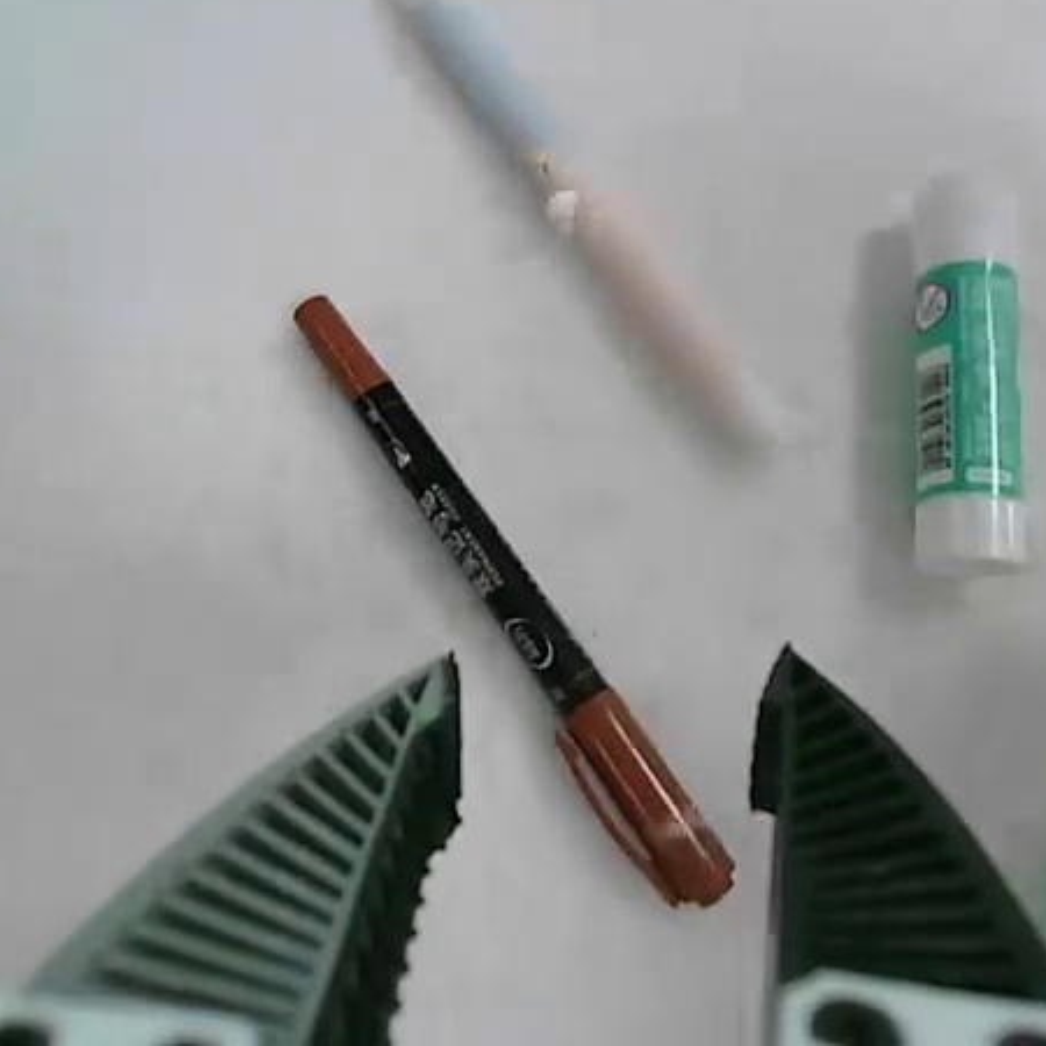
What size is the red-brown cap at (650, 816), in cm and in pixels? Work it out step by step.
True span ≈ 4.3 cm
Endpoints: (577, 710), (710, 904)
Span in pixels = √((710 - 577)² + (904 - 710)²) = 235 px
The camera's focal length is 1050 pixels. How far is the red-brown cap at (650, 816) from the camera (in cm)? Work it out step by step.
Distance = focal length · true span / span in pixels = 1050 · 4.3 / 235 = 19.2 cm
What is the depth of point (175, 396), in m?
0.237
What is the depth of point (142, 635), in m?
0.222
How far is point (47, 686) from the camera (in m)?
0.221
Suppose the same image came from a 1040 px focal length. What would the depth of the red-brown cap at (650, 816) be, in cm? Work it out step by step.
Distance = focal length · true span / span in pixels = 1040 · 4.3 / 235 = 19.0 cm
